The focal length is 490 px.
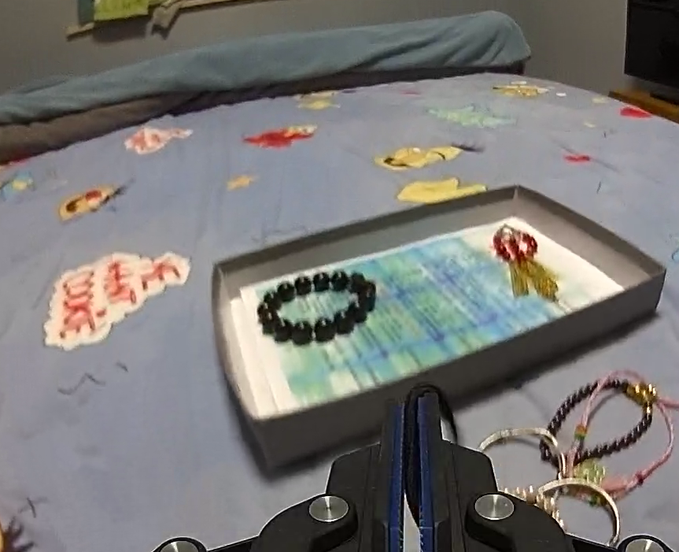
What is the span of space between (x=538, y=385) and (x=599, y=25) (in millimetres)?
2137

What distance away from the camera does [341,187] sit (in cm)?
58.3

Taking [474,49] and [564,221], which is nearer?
[564,221]

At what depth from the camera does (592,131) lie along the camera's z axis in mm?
715

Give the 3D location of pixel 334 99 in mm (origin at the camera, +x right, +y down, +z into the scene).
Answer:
(-19, -403, 1063)

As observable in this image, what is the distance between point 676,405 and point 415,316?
19.0 cm

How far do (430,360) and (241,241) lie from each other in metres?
0.258

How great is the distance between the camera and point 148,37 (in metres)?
1.969

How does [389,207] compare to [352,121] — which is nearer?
[389,207]

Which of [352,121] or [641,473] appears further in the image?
[352,121]

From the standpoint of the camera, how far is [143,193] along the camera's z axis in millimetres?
657

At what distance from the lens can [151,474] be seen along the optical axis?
0.248 meters

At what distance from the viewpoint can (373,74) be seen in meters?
1.190

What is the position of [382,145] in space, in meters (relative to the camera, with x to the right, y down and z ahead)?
(0.063, -0.199, 0.720)

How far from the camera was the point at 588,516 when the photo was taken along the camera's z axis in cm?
18.4

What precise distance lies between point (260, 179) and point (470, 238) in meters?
0.327

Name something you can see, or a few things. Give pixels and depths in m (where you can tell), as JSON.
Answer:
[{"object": "grey tray", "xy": [334, 427], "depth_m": 0.243}, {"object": "black bead bracelet", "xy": [318, 308]}, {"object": "blue cartoon bedspread", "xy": [59, 443], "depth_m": 0.269}, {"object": "rolled blanket", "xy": [256, 73], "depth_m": 1.143}]

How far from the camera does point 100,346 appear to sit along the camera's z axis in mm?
358
